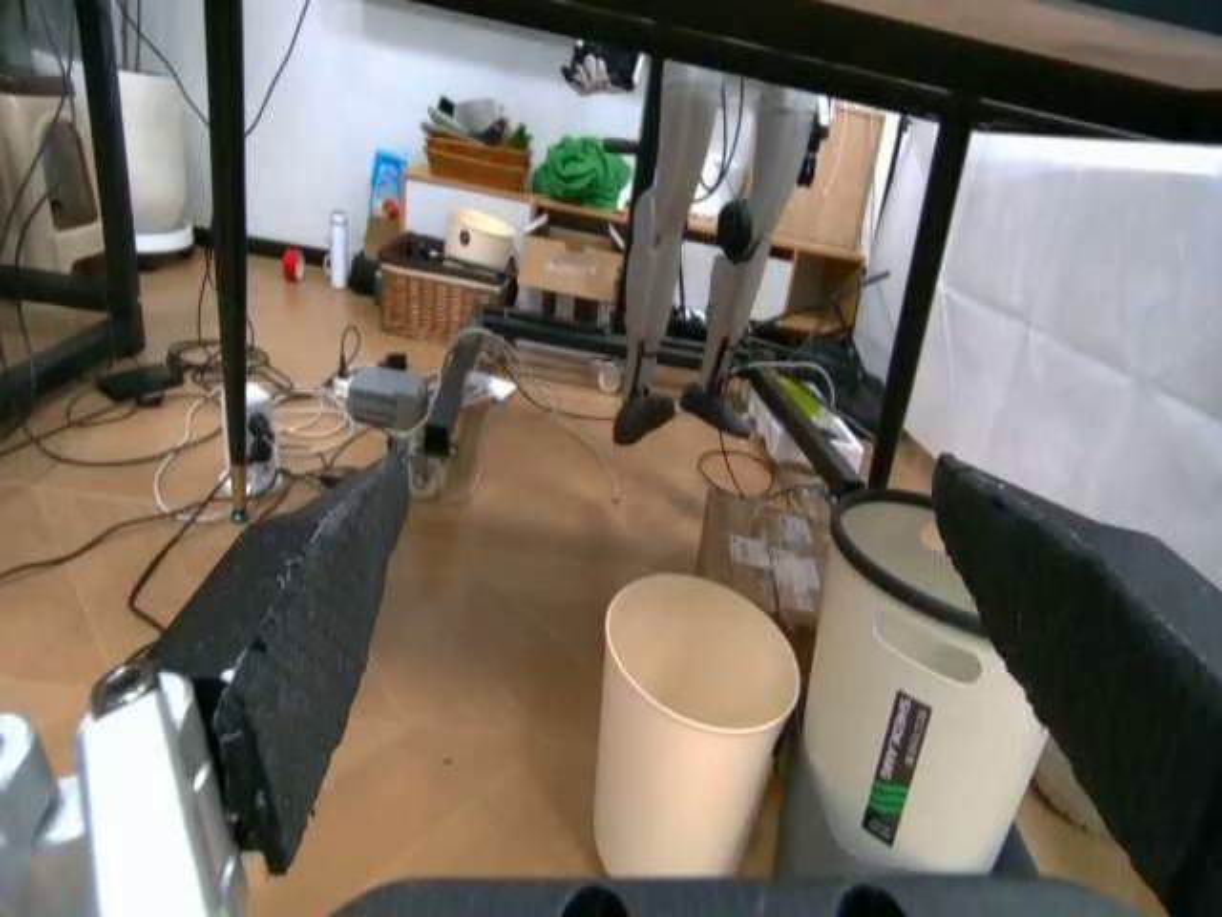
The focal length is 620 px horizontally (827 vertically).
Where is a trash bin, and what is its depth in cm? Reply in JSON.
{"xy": [701, 682], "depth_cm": 82.1}
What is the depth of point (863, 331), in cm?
244.6
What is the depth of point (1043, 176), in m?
1.611
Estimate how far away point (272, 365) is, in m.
1.781
